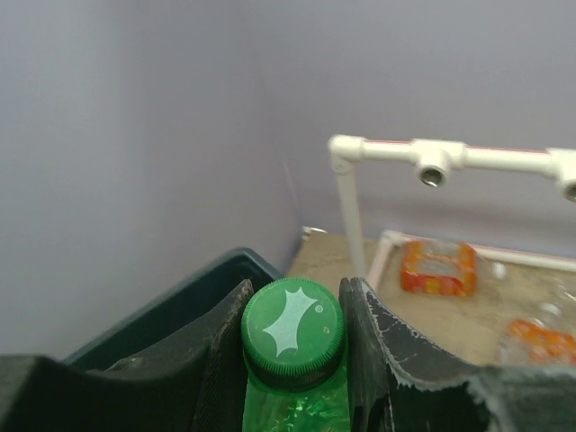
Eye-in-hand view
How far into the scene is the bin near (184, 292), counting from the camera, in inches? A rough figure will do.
approx. 18in
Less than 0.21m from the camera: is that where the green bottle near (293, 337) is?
yes
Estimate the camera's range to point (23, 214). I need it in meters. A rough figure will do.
approx. 0.43m
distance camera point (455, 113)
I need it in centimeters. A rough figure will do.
approx. 61cm
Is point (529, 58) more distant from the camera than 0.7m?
no
